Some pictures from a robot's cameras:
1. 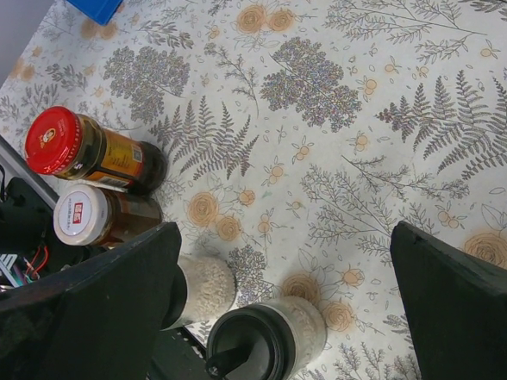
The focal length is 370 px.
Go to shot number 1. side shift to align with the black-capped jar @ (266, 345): Left 0.013 m
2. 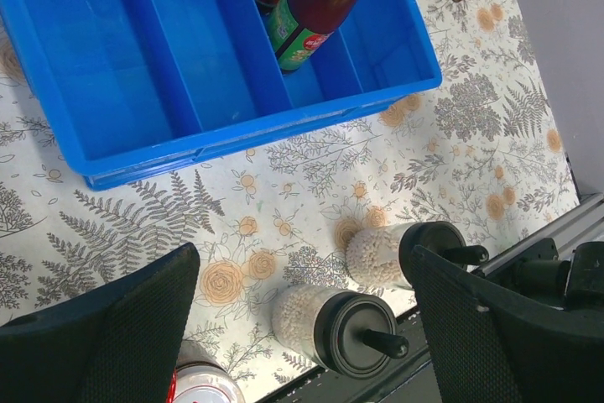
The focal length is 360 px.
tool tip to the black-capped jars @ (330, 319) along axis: 0.021 m
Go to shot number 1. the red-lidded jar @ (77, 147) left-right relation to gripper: Left
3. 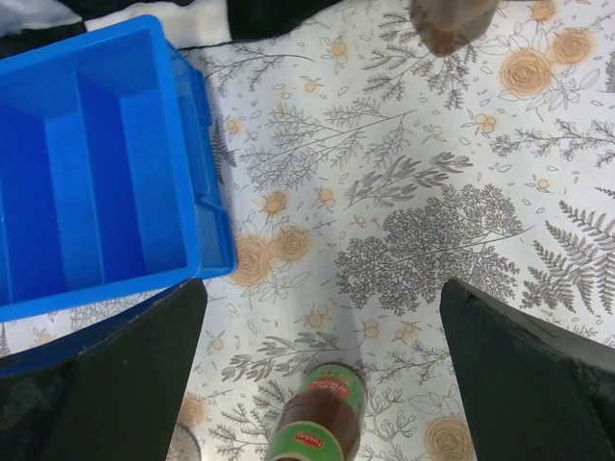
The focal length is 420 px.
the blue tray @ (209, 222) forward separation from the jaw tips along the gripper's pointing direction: 0.134 m
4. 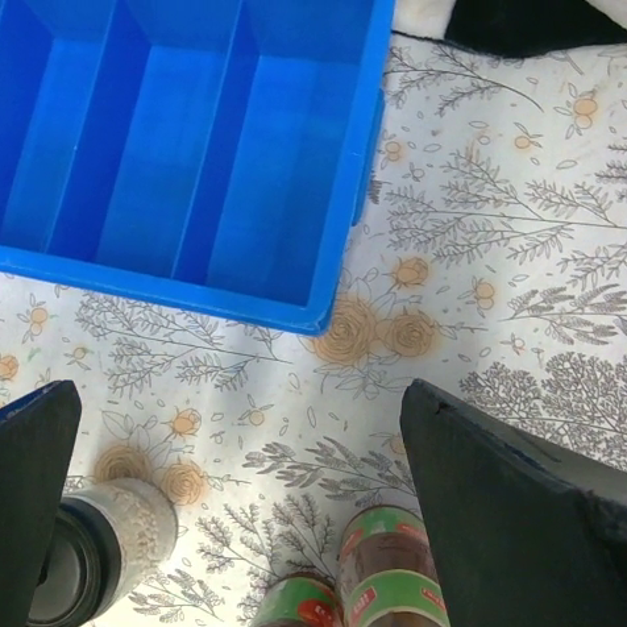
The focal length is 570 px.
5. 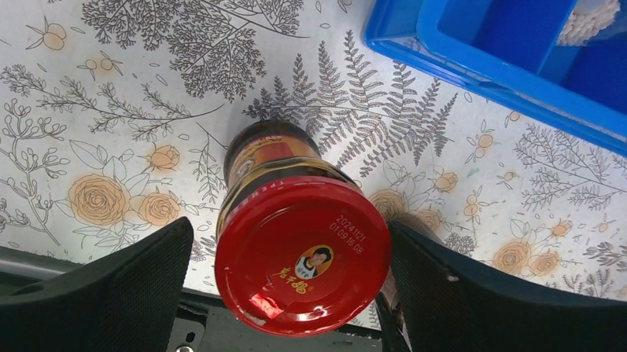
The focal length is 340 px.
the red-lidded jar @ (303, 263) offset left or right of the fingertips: Right 0.005 m
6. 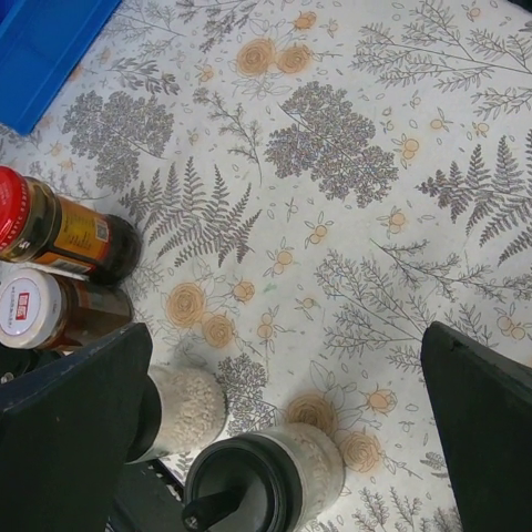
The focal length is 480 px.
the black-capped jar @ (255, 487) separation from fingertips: 0.136 m
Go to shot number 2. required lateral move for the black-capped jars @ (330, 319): Right
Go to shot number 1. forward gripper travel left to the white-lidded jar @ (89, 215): 0.122 m
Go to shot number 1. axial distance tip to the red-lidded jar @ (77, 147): 0.158 m
